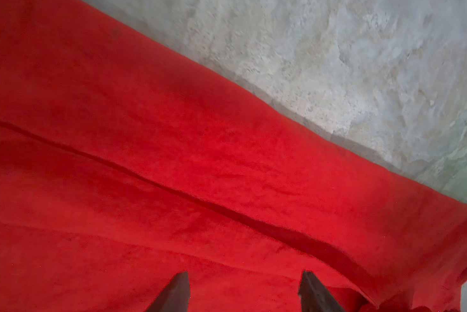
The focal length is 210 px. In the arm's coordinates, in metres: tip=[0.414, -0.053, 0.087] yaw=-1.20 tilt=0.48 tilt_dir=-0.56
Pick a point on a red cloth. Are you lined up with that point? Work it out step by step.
Red cloth: pixel (129, 173)
Spot straight below the gripper: (207, 212)
Gap right in the picture ≈ -0.049 m
Gap up in the picture ≈ 0.034 m
Picture right, in the arm's axes = (cos(yaw), sin(yaw)) = (cos(-1.20), sin(-1.20)) = (0.362, -0.932)
Picture up, in the arm's axes = (-sin(yaw), cos(yaw)) = (0.932, 0.362)
Move = gap right × picture right + gap up × picture up = -0.049 × (0.362, -0.932) + 0.034 × (0.932, 0.362) = (0.014, 0.058) m
Target = tip + move = (0.414, -0.053) + (0.014, 0.058) = (0.428, 0.005) m
Length of the move = √(0.014² + 0.058²) = 0.060 m
Lined up (within 0.02 m)? 0.060 ≥ 0.02, so no
